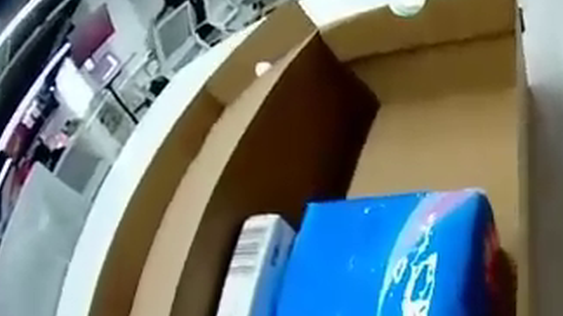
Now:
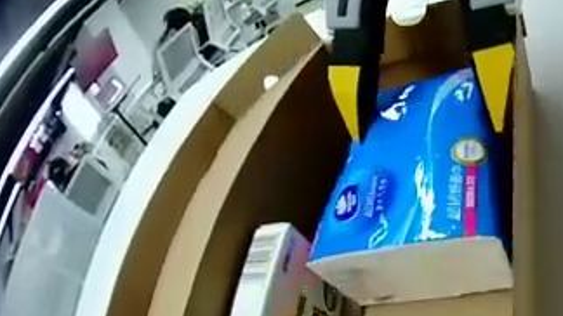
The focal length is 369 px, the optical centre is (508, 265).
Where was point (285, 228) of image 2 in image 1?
[274, 220]
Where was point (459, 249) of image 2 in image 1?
moved
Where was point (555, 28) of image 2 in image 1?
[557, 26]
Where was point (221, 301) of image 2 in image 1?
[209, 294]
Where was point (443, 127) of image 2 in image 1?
moved
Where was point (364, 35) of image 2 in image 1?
moved
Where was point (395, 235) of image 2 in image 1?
moved
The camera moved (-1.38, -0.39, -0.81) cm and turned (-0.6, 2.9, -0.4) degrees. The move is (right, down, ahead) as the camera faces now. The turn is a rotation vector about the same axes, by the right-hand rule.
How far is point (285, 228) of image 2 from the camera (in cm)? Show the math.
Match in image 1: (274, 220)
Lens distortion: too large to triangulate
Depth ~ 15.9 cm
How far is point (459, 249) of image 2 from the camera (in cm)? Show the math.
Match in image 1: it moved, so can't triangulate
Depth ~ 15.3 cm
